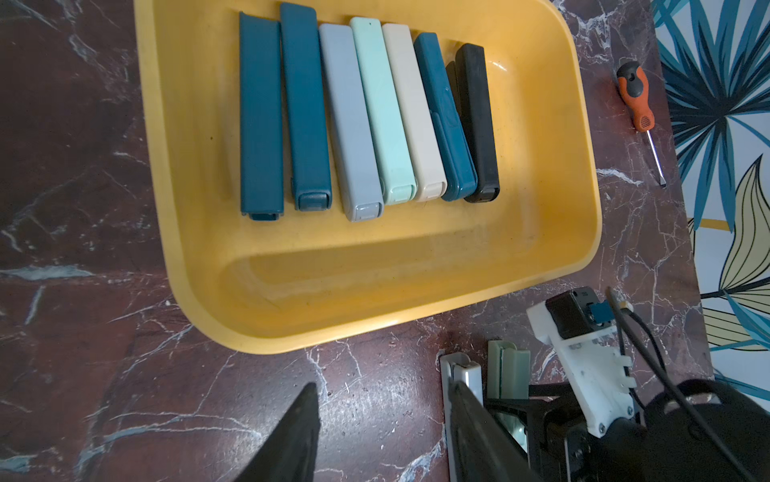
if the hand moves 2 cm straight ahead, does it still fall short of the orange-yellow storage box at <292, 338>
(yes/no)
yes
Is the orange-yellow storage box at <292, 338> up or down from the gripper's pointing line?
down
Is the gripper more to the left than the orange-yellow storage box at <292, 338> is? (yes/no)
no
